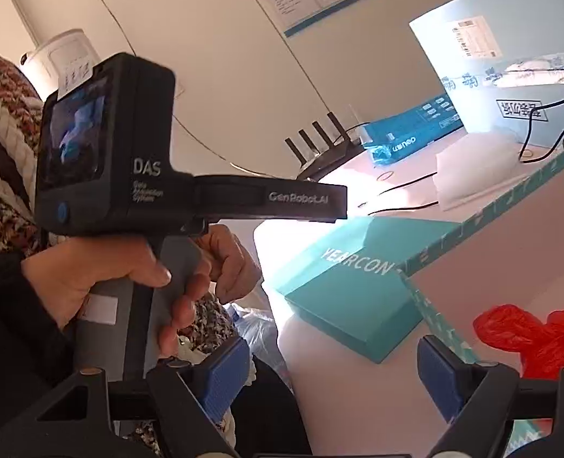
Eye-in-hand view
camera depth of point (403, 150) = 86.3 centimeters
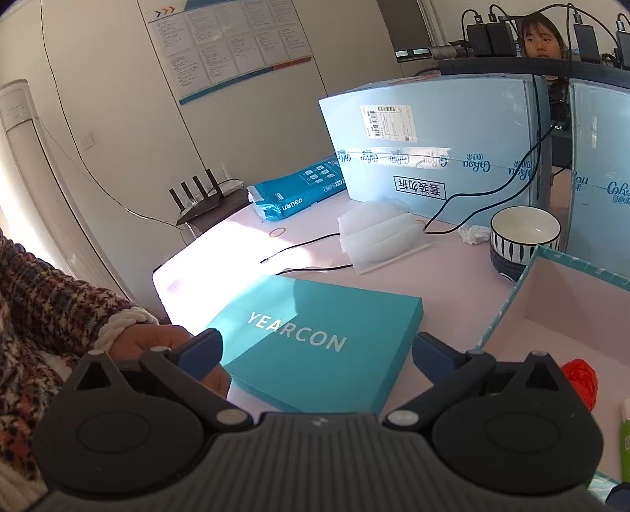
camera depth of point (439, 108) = 38.4 centimeters
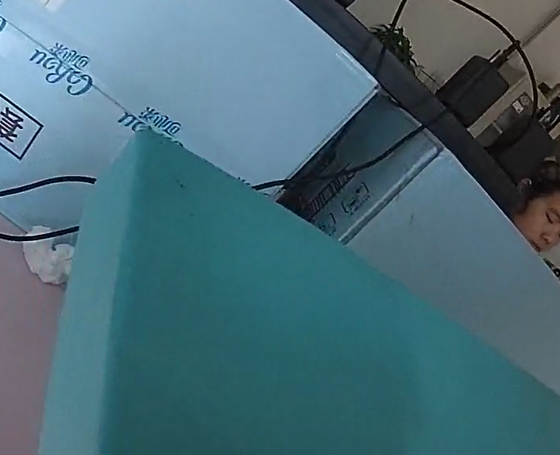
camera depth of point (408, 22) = 373.7 centimeters
